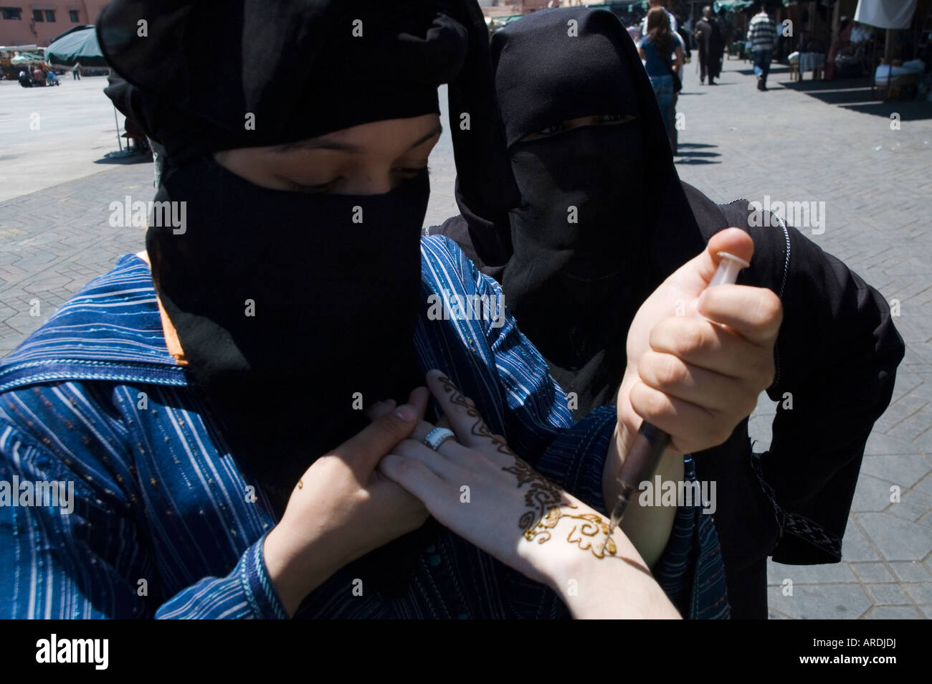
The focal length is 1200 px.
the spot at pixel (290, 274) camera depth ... 21.3 in
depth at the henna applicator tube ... 20.3 in
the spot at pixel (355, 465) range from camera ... 20.4 in
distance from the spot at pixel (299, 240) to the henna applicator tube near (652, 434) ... 7.0 in
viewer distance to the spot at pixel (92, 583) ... 19.1 in
